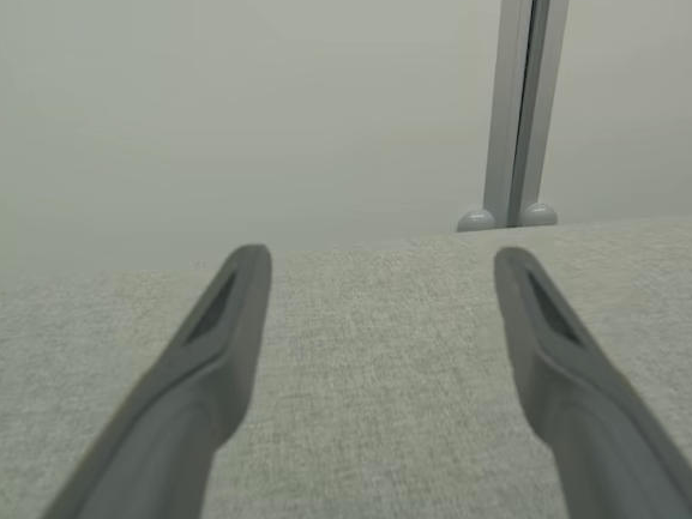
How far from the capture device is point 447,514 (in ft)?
0.449

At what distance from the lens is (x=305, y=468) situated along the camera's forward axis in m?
0.153

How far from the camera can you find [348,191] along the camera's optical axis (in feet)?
1.873

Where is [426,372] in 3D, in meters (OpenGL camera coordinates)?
(0.026, -0.035, -0.184)

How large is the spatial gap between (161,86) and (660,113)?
0.487 m

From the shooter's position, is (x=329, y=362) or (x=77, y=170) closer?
(x=329, y=362)

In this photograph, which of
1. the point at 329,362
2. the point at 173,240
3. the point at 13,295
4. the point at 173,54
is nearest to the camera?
the point at 329,362

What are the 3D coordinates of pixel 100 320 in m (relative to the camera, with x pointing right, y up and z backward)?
(-0.091, -0.022, -0.228)

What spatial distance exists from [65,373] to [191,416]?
0.143m

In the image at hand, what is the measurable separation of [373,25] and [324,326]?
36.7 centimetres

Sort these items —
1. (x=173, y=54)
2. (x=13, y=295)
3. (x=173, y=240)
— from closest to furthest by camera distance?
(x=13, y=295) < (x=173, y=54) < (x=173, y=240)

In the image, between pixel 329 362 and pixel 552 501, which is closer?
pixel 552 501

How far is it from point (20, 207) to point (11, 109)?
0.091 m

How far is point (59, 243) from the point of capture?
56.9 centimetres

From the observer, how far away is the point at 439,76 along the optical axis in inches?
20.66

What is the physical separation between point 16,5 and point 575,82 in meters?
0.491

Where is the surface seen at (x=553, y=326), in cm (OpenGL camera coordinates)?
(3.1, -1.0, -8.6)

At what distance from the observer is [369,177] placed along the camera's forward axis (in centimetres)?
56.7

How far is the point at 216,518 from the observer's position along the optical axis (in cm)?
14.2

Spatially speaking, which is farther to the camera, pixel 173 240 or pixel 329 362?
pixel 173 240

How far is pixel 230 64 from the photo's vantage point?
503mm

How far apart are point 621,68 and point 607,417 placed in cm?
57.1

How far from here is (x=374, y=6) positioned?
0.490 metres
